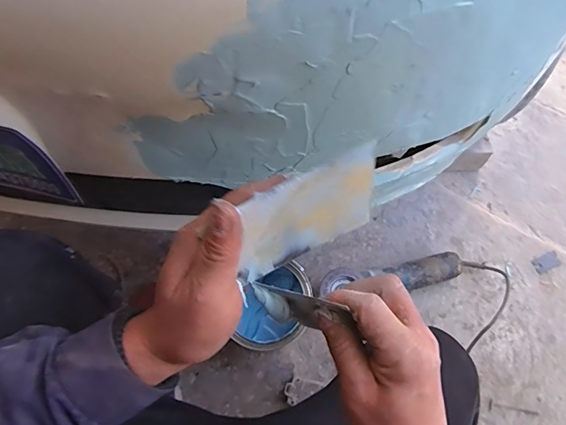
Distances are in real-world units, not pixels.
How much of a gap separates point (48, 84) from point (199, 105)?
123mm

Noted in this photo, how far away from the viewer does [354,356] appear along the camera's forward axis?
33.0 centimetres

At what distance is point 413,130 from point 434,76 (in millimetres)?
82

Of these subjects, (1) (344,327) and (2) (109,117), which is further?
(2) (109,117)

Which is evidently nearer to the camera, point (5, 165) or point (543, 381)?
point (5, 165)

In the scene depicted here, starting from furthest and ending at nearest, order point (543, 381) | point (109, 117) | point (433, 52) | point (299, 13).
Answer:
point (543, 381) > point (109, 117) > point (433, 52) > point (299, 13)

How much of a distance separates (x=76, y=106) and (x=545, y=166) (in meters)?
0.96

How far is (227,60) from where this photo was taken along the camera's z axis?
0.31 m

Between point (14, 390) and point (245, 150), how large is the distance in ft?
0.86

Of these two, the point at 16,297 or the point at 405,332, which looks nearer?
the point at 405,332

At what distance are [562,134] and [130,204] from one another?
0.96 m

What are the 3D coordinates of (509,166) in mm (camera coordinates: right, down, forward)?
(513, -105, 964)

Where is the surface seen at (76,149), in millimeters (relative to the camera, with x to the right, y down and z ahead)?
(-199, -61, 434)

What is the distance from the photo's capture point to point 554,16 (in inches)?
15.83

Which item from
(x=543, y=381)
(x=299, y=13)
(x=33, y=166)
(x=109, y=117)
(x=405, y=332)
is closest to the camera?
(x=299, y=13)

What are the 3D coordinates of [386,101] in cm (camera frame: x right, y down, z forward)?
(9.4, -10.1, 39.2)

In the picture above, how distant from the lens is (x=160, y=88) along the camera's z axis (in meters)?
0.34

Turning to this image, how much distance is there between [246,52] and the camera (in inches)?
12.03

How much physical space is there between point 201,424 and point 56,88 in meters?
0.35

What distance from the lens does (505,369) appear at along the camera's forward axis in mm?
823

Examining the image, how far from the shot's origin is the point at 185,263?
290mm

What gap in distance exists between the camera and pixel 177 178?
0.47 m

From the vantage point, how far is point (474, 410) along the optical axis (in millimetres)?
571
